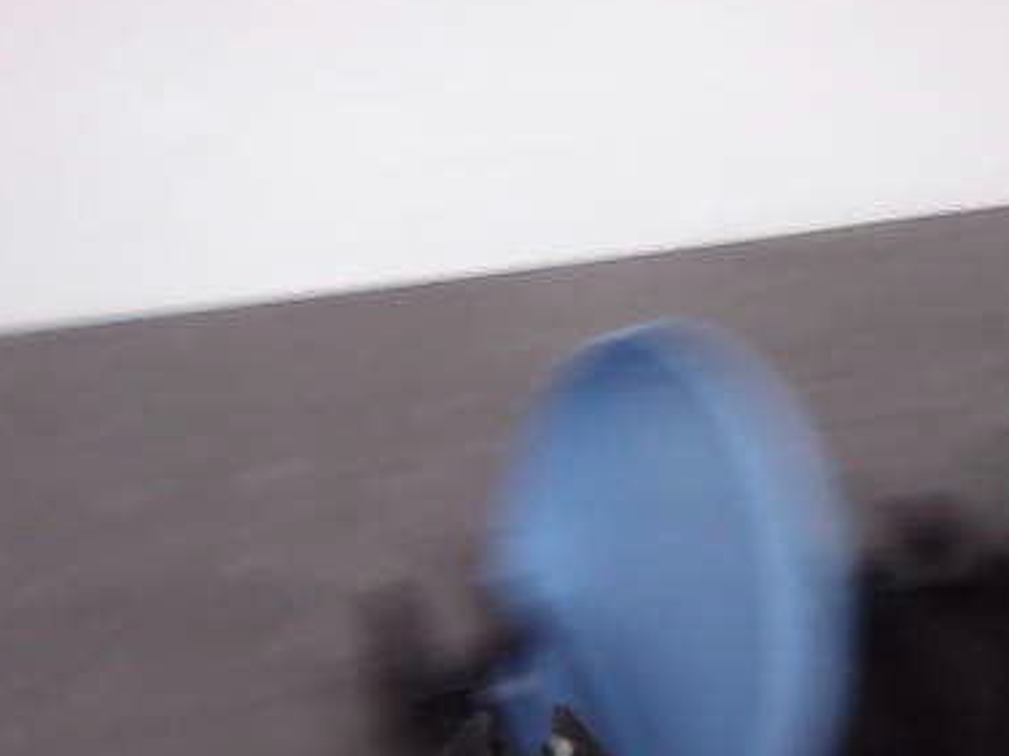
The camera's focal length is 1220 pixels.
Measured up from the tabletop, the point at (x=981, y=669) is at two centimetres.
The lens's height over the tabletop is forty-one centimetres.
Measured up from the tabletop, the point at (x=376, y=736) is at zero centimetres.
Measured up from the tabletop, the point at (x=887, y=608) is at two centimetres.
